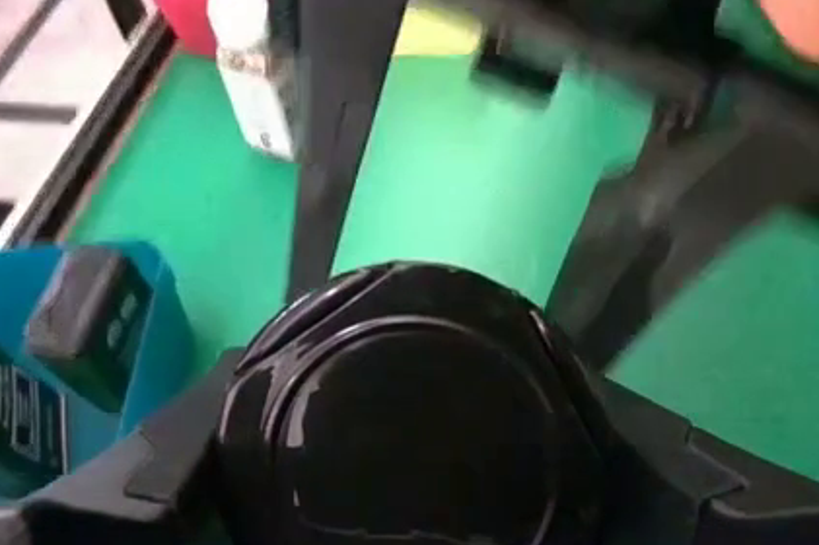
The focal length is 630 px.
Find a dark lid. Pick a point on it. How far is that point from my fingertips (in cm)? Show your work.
Where the fingertips would meet: at (389, 381), depth ≈ 11.0 cm
Dark lid: at (409, 452), depth ≈ 6.8 cm
Ahead = object depth - fingertip depth = 6.8 - 11.0 = -4.2 cm
Right of the fingertips ≈ -0.2 cm
Down from the fingertips ≈ 0.1 cm
Distance = sqrt(ahead^2 + right^2 + down^2) = sqrt((-4.2)^2 + (-0.2)^2 + 0.1^2) = 4.2 cm
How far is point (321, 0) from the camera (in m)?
0.116
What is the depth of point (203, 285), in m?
0.385
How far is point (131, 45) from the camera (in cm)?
50.4
